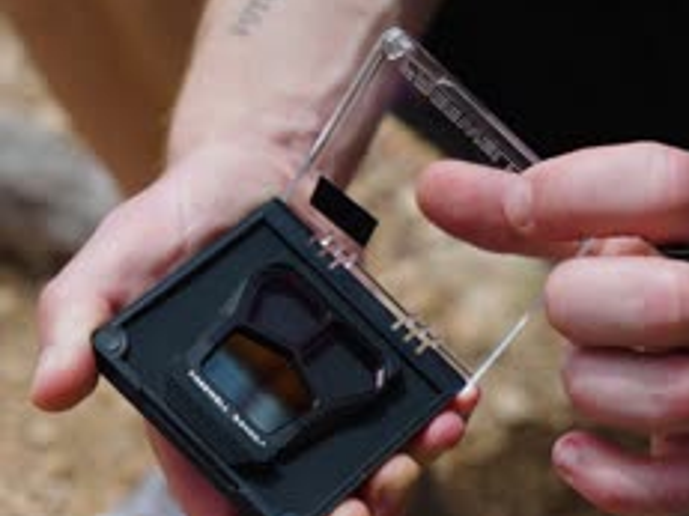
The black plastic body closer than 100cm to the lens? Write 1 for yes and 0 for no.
1
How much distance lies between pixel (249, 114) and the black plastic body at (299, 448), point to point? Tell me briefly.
About 10.0cm, straight-line.
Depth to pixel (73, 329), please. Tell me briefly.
Estimated at 63.1cm.
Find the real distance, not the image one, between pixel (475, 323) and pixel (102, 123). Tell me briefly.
Estimated: 15.6cm.
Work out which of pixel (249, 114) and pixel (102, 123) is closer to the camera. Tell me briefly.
Pixel (249, 114), by the look of it.
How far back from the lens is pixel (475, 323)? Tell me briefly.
Roughly 93.3cm.
